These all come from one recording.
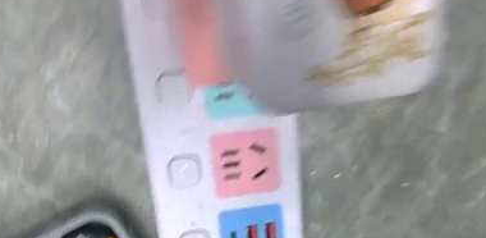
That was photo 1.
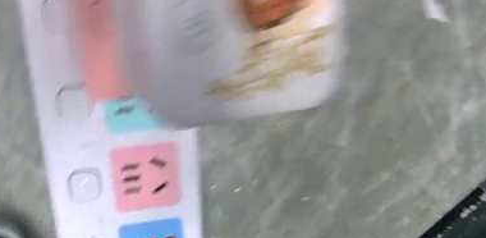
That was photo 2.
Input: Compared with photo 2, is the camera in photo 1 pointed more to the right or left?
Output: left
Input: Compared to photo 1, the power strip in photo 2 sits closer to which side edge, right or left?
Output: left
